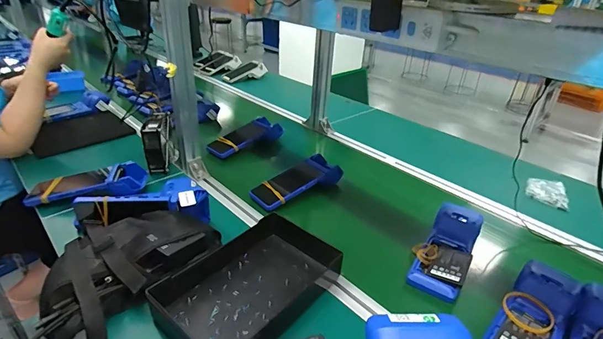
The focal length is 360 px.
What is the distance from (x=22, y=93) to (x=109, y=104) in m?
0.271

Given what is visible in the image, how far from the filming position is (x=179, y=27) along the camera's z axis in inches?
29.10

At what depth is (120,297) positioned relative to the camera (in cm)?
52.1

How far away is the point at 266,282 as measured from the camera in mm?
584

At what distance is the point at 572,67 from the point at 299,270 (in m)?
0.959

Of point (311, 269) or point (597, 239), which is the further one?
point (597, 239)

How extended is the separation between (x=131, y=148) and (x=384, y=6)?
840mm

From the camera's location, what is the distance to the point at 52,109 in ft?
3.721

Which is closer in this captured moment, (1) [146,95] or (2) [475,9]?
(2) [475,9]

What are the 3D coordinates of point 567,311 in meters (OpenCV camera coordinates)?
(0.398, 0.212, 0.540)

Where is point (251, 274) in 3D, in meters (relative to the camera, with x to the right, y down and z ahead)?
(-0.082, 0.174, 0.596)

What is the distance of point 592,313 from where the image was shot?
0.538 meters

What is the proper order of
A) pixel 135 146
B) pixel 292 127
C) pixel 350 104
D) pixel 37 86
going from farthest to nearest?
pixel 350 104, pixel 292 127, pixel 135 146, pixel 37 86

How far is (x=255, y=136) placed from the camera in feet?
3.350

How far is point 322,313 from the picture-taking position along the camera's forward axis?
1.853 ft

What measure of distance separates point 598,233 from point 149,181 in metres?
0.982

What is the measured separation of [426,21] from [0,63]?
5.659 feet

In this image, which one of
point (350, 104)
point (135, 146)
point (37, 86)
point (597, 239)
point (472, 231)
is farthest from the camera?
point (350, 104)

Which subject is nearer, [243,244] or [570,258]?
[243,244]

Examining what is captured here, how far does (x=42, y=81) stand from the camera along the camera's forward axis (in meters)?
0.934

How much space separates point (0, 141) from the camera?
84.9 cm

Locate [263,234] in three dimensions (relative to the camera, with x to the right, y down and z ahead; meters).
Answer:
(-0.068, 0.117, 0.654)

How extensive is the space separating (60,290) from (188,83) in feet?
1.588
